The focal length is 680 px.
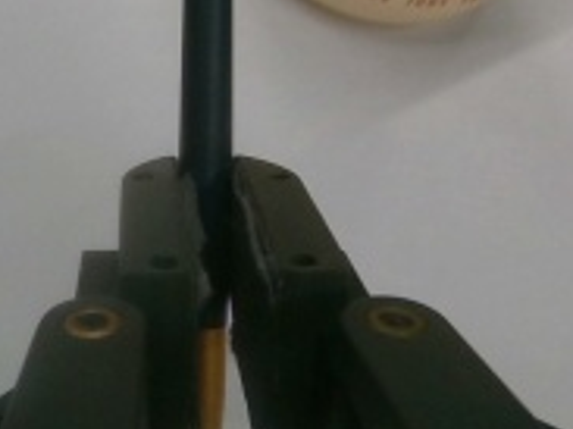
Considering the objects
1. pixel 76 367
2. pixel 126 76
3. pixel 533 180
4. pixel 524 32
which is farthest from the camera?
pixel 524 32

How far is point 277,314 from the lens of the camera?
0.249 feet

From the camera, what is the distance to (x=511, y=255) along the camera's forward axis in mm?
222

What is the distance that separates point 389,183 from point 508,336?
0.054 meters

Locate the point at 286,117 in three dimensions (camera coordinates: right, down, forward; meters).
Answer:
(-0.001, -0.031, 0.219)

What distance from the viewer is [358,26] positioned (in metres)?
0.244

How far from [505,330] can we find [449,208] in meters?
0.038

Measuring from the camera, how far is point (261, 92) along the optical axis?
0.220 metres

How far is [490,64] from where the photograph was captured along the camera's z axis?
255 millimetres

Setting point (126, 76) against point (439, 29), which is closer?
point (126, 76)

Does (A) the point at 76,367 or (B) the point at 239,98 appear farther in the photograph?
(B) the point at 239,98

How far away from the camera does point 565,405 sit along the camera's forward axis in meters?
0.206

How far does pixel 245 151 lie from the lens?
0.208 metres

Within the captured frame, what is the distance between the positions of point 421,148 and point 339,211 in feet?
0.126

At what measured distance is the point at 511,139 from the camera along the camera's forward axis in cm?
24.2

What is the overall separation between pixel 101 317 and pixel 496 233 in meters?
0.174

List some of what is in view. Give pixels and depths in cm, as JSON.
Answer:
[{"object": "thin brush", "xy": [205, 1], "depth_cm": 9.0}]

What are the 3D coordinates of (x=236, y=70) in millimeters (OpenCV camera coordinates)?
(-17, -47, 220)
